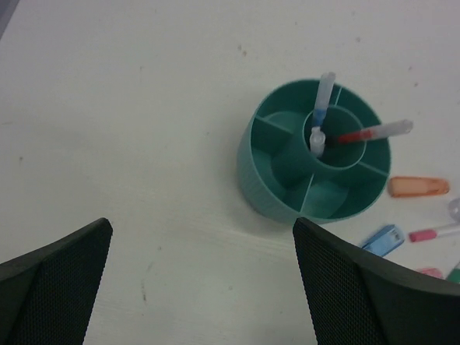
left/right shift for the pink-ended pen at (427, 234) ... Right: 0.28m.
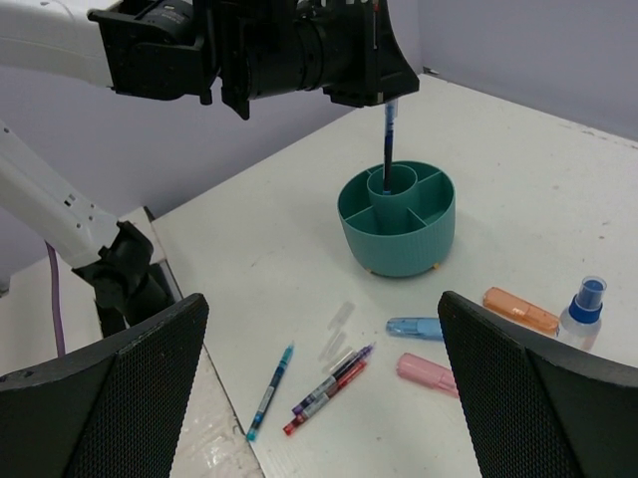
left/right shift for the blue pen at (286, 358) ... Left: 0.05m.
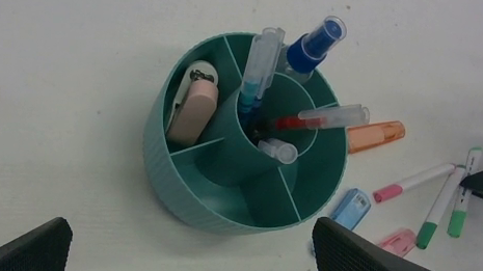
left/right shift for the teal organizer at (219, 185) ... Right: 0.02m.
